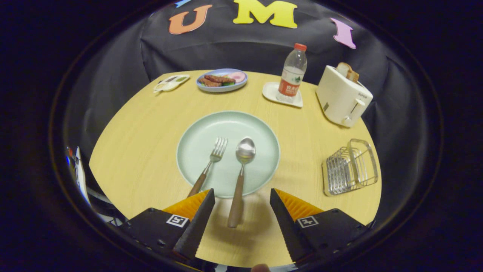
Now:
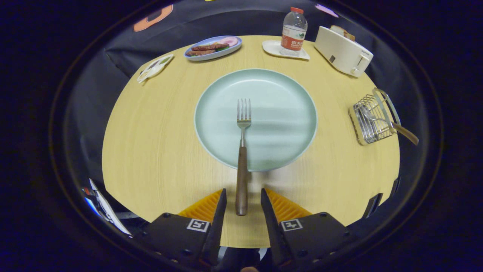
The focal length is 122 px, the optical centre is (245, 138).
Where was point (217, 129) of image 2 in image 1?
[192, 156]
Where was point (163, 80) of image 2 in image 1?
[172, 99]
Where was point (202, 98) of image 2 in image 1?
[191, 128]
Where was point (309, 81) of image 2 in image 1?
[291, 130]
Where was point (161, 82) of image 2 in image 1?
[169, 100]
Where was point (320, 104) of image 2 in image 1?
[292, 153]
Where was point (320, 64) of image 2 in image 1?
[312, 112]
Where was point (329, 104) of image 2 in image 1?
[302, 154]
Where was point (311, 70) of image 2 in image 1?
[300, 118]
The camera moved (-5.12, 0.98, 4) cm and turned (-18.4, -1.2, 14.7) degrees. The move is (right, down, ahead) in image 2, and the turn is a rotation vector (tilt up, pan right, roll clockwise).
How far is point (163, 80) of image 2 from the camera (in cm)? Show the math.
Same point in image 1: (172, 99)
Lens distortion: too large to triangulate
Depth by eye ≈ 27.8 cm
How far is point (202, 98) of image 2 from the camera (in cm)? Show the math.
Same point in image 1: (191, 128)
Lens distortion: too large to triangulate
Depth by eye ≈ 20.0 cm
